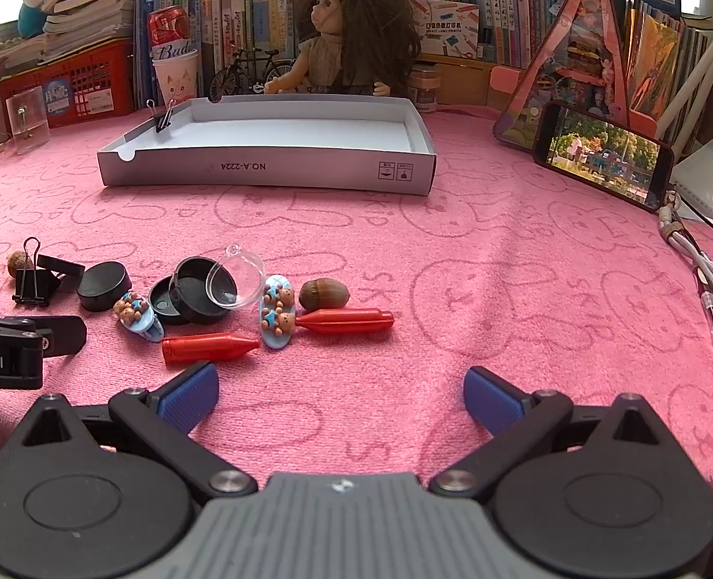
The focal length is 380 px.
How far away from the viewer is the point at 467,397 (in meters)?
0.141

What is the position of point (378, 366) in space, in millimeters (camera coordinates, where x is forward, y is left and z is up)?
(170, -10, -34)

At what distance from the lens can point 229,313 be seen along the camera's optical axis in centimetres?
18.9

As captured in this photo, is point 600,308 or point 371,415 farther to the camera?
point 600,308

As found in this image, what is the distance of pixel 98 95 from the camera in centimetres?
54.0

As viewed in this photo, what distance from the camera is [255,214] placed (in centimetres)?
27.0

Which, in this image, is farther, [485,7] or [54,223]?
[485,7]

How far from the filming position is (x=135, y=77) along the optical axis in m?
0.549

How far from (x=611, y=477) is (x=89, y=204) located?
1.237 feet

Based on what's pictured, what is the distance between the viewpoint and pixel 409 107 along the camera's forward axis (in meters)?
0.450

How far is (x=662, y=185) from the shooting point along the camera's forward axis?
317 millimetres

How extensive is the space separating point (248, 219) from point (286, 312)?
10.8 cm

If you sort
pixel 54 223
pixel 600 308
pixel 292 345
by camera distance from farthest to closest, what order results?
pixel 54 223, pixel 600 308, pixel 292 345

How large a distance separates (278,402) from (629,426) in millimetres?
126

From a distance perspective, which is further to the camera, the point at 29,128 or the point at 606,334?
the point at 29,128

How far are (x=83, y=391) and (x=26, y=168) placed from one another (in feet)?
1.491

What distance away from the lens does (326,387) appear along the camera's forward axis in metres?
0.159

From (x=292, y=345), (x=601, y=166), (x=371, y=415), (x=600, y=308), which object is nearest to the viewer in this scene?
(x=371, y=415)

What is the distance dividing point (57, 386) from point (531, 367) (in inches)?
8.96

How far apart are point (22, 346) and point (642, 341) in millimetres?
305

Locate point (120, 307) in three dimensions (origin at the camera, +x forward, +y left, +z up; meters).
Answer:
(0.171, 0.119, -0.010)

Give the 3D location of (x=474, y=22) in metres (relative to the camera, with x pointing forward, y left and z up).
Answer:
(0.497, -0.194, 0.428)

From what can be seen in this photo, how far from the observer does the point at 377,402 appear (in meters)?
0.154
